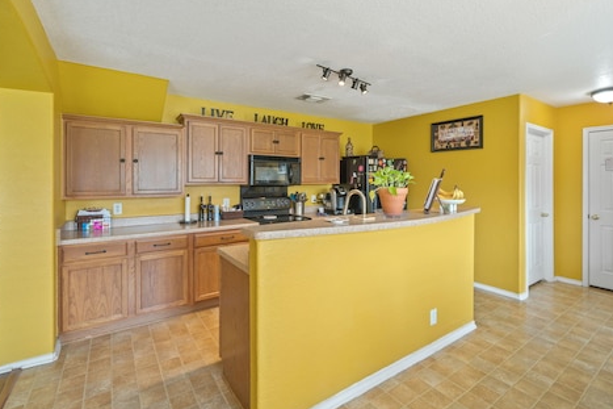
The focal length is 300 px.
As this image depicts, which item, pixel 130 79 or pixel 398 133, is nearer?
pixel 130 79

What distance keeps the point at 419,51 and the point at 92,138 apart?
3.27 m

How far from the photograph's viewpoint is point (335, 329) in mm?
2022

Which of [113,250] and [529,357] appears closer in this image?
[529,357]

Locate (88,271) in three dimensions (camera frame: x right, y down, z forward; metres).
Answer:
(-1.99, 0.59, 2.93)

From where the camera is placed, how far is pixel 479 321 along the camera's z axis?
10.5ft

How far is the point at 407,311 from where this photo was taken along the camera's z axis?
2.44 meters

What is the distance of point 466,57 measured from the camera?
2488mm

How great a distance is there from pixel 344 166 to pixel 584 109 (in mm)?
3443

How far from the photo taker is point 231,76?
308 centimetres

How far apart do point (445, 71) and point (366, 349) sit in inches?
102

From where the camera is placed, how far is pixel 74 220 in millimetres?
3386

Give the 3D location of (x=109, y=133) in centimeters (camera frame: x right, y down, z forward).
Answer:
(-206, -77, 320)

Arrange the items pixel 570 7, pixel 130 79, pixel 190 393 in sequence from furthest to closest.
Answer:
1. pixel 130 79
2. pixel 190 393
3. pixel 570 7

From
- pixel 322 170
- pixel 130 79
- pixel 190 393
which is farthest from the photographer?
pixel 322 170

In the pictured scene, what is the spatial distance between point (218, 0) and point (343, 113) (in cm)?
326

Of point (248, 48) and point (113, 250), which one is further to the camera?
point (113, 250)

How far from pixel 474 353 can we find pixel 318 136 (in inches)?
131

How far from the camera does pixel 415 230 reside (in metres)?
2.43

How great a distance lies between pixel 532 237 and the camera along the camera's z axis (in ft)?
13.5

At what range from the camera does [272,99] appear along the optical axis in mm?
3919

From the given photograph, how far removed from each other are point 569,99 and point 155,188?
527 cm

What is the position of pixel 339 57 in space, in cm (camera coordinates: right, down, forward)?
(29, -130, 255)
